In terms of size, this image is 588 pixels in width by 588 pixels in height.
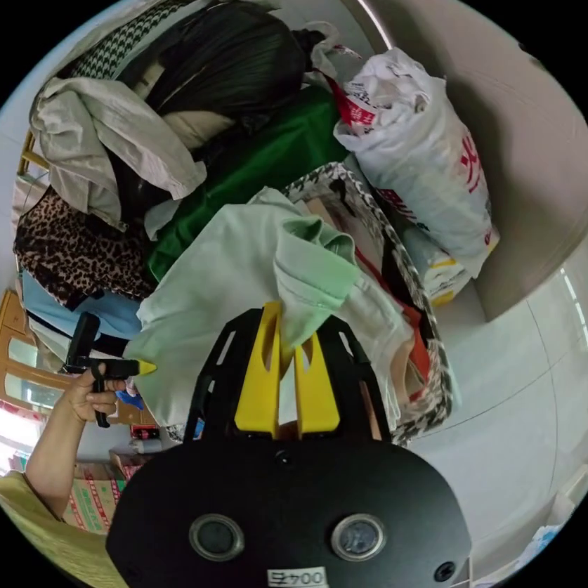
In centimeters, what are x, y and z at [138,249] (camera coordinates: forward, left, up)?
(52.4, 51.0, 15.7)

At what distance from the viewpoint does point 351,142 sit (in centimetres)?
25.4

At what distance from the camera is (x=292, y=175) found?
1.043 feet

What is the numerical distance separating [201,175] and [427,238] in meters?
0.536

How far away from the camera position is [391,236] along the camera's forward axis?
0.174 metres

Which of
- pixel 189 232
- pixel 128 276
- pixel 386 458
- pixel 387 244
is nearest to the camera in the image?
pixel 386 458

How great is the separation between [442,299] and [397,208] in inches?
23.59

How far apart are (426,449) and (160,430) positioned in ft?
8.895

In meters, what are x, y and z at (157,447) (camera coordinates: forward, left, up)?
(1.551, 1.669, -1.797)

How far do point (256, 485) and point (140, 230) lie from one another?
77.1 centimetres

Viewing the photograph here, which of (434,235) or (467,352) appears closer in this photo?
(434,235)

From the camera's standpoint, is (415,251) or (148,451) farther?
(148,451)

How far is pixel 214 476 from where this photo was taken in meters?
0.036

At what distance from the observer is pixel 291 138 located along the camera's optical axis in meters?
0.270

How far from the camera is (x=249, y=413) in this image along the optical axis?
59 millimetres

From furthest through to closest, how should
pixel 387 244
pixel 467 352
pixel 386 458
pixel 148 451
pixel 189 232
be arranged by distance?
pixel 148 451
pixel 467 352
pixel 189 232
pixel 387 244
pixel 386 458

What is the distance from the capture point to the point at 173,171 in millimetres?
245

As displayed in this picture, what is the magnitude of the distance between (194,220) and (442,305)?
1.062 meters

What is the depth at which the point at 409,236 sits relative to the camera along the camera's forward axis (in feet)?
1.627

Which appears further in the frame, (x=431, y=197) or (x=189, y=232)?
(x=189, y=232)

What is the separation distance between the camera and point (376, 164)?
0.275 metres

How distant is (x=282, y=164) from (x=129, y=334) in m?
0.828

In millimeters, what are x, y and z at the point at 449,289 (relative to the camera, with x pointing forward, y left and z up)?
(620, -597, 32)
